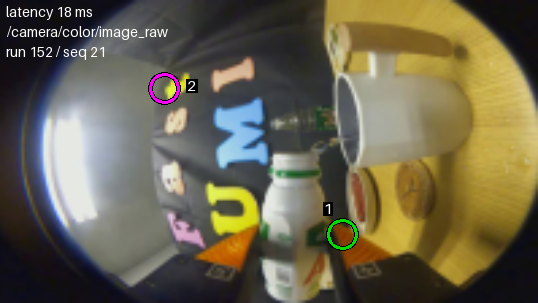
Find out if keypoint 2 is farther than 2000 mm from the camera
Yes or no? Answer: No
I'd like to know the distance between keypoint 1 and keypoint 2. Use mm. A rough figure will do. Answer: 1511 mm
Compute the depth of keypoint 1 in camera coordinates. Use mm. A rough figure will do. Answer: Its depth is about 101 mm.
